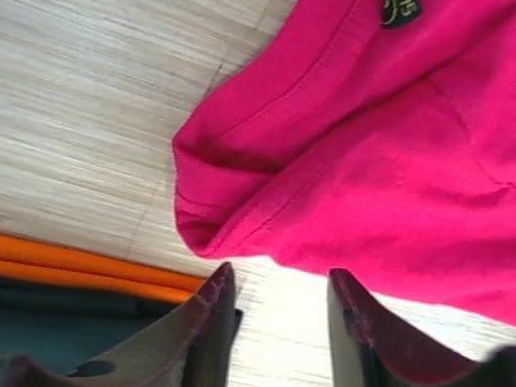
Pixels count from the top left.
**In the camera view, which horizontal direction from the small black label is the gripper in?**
left

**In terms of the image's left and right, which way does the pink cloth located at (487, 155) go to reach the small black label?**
left

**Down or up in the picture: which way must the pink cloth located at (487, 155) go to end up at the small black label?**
up

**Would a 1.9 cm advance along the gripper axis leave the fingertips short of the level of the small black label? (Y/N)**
Y

